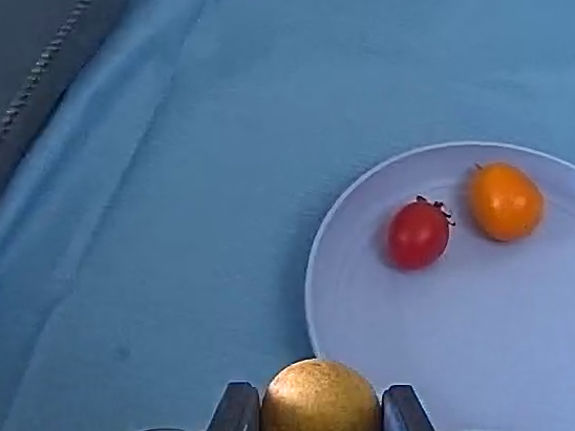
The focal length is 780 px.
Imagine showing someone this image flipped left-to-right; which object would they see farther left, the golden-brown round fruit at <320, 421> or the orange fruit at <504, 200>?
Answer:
the orange fruit
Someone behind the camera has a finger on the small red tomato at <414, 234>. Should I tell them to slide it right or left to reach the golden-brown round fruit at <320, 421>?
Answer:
left
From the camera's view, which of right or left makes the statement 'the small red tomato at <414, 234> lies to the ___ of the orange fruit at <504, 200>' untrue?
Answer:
right
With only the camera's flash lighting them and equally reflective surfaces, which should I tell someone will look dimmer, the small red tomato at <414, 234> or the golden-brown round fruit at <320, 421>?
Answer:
the small red tomato
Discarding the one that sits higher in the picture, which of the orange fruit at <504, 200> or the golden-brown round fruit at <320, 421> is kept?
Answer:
the golden-brown round fruit
